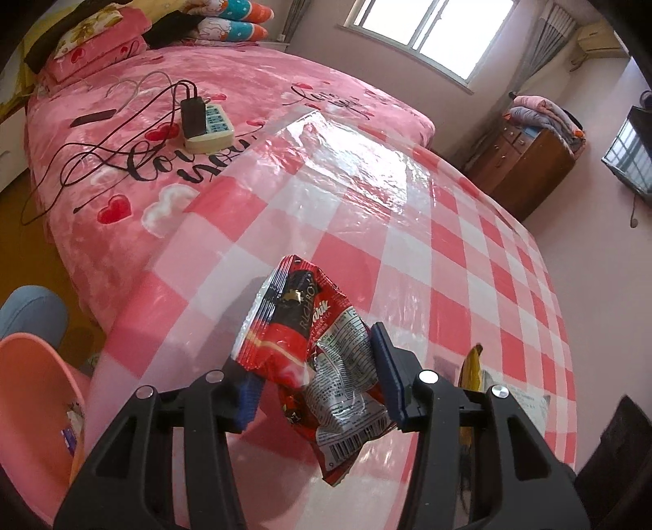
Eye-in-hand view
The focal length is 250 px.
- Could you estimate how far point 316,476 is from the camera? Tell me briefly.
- Approximately 103 mm.
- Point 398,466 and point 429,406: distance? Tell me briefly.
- About 102 mm apart.
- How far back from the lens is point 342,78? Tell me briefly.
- Somewhere near 1144 mm.
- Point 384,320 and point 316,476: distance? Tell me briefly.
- Straight line: 119 mm.
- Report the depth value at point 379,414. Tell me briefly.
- About 89 mm.
